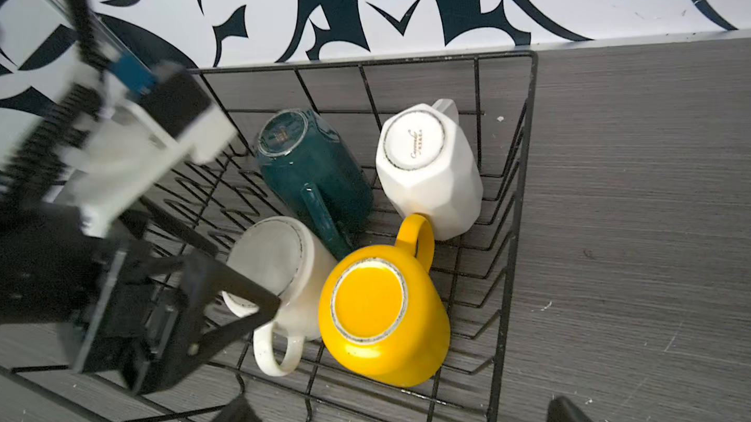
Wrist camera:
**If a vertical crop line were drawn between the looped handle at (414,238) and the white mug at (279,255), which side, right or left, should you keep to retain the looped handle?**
right

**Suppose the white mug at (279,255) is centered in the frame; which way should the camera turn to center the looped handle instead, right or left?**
right

